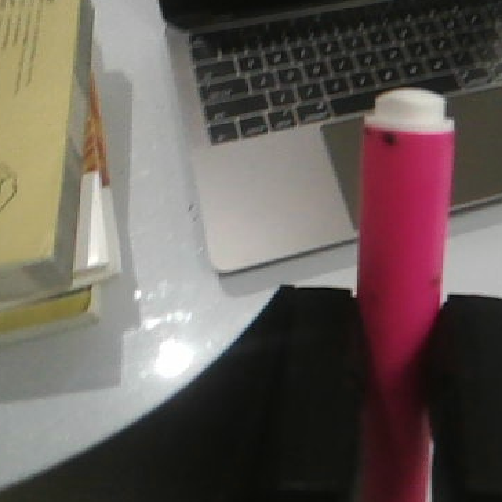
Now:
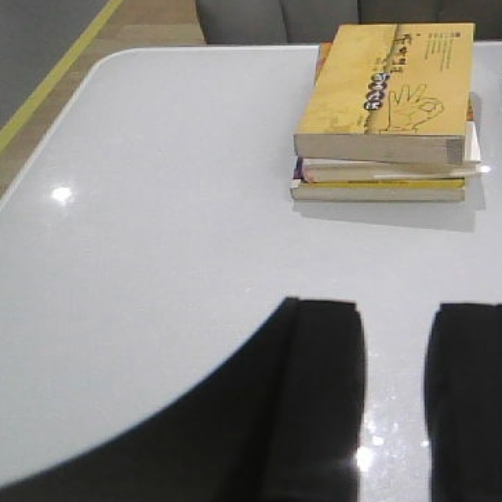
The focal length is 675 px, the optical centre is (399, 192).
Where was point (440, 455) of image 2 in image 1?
on the gripper
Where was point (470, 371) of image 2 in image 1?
on the gripper
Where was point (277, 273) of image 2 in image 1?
out of view
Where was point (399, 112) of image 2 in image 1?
out of view
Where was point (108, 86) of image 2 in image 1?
out of view
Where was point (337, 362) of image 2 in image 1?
on the gripper
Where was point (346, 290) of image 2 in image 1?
out of view
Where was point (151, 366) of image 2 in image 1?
out of view
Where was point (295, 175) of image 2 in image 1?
out of view
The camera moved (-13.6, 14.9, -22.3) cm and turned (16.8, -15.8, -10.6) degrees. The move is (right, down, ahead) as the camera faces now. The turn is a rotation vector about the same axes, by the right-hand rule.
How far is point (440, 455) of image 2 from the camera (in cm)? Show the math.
Same point in image 1: it moves with the camera, so can't triangulate
Estimated depth ≈ 7.8 cm
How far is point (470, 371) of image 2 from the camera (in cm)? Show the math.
Same point in image 1: it moves with the camera, so can't triangulate
Estimated depth ≈ 9.3 cm
